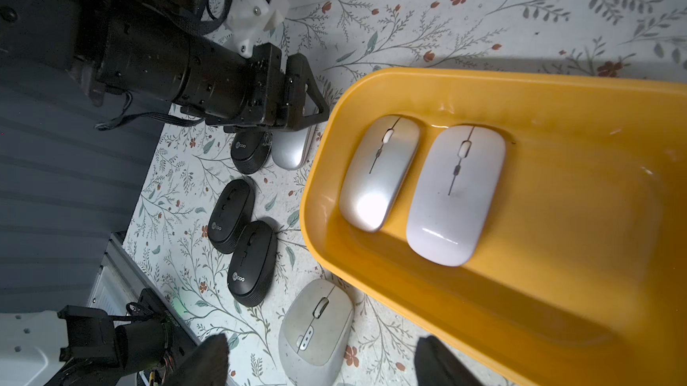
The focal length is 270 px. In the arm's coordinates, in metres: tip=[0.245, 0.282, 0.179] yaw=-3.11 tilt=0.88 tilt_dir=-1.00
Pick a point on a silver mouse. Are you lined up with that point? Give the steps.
Silver mouse: pixel (378, 171)
Spot straight below the gripper: (405, 315)
Error right in the image ≈ -0.026 m
Error up in the image ≈ 0.113 m
Image right, in the arm's axes = (cos(yaw), sin(yaw)) = (cos(-3.11), sin(-3.11)) = (-1.000, -0.032)
Image up, in the arm's axes = (-sin(yaw), cos(yaw)) = (0.032, -1.000)
Move = error right × image right + error up × image up = -0.026 × (-1.000, -0.032) + 0.113 × (0.032, -1.000) = (0.030, -0.112) m
Goal = tip + move = (0.245, 0.282) + (0.030, -0.112) = (0.275, 0.170) m
Length of the move = √(0.030² + (-0.112)²) = 0.116 m
Lined up (within 0.02 m)? 0.116 ≥ 0.02, so no
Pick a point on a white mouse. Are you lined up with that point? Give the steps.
White mouse: pixel (453, 191)
Spot straight below the gripper: (405, 315)
Error right in the image ≈ 0.035 m
Error up in the image ≈ 0.086 m
Image right, in the arm's axes = (cos(yaw), sin(yaw)) = (cos(-3.11), sin(-3.11)) = (-1.000, -0.032)
Image up, in the arm's axes = (-sin(yaw), cos(yaw)) = (0.032, -1.000)
Move = error right × image right + error up × image up = 0.035 × (-1.000, -0.032) + 0.086 × (0.032, -1.000) = (-0.032, -0.087) m
Goal = tip + move = (0.245, 0.282) + (-0.032, -0.087) = (0.213, 0.195) m
Length of the move = √((-0.032)² + (-0.087)²) = 0.093 m
Lined up (within 0.02 m)? 0.093 ≥ 0.02, so no
